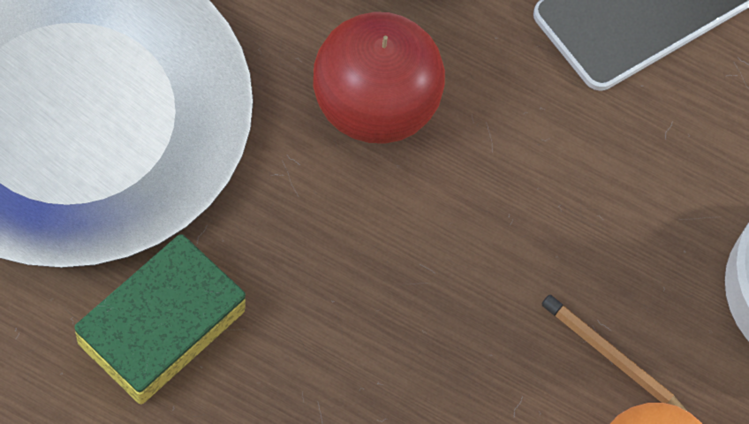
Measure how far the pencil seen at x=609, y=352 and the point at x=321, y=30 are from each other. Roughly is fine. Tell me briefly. 288 millimetres
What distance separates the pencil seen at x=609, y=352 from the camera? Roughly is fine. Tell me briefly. Its depth is about 1036 millimetres.
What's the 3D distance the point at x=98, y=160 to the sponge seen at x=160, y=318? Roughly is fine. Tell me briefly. Roughly 126 millimetres.
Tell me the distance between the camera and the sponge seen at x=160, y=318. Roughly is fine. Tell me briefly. Its depth is about 1002 millimetres.
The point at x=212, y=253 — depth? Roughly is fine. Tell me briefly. The camera is 1052 millimetres from the point at x=212, y=253.
